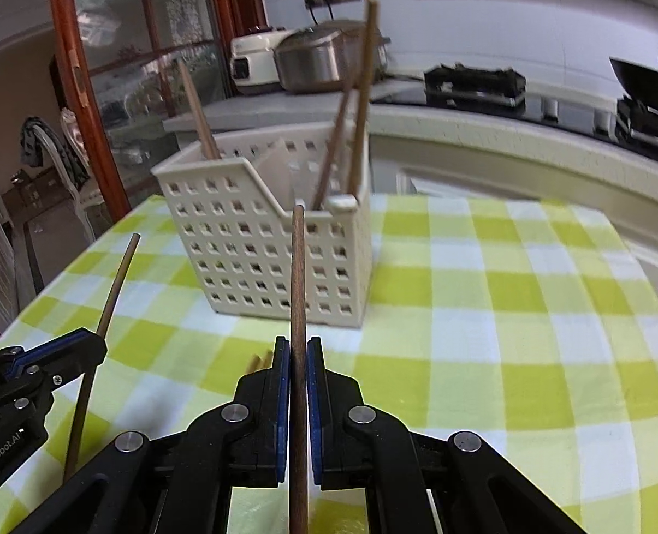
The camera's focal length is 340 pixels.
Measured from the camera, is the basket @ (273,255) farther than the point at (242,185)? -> Yes.
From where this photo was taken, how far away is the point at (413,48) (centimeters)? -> 92.7cm.
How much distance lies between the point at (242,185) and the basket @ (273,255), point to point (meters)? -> 0.058m or so.
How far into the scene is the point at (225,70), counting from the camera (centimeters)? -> Roughly 127.0cm.
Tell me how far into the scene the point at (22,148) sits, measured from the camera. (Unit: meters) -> That's 1.384m.
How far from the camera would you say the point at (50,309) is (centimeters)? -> Roughly 33.6cm.
